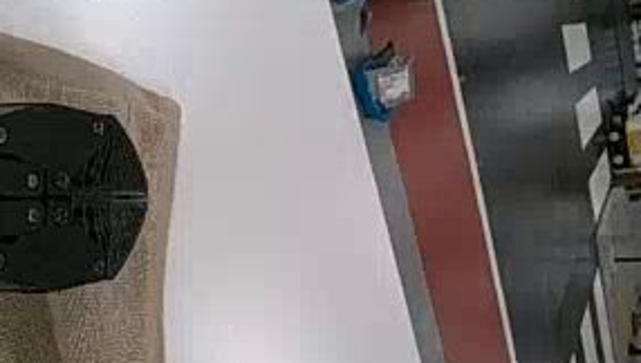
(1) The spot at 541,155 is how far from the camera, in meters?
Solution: 4.181
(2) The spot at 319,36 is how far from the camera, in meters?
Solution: 0.369
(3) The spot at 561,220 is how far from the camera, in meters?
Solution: 4.474
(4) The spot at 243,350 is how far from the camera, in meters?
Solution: 0.273
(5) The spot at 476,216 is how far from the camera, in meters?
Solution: 2.808
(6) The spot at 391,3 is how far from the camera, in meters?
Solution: 2.280
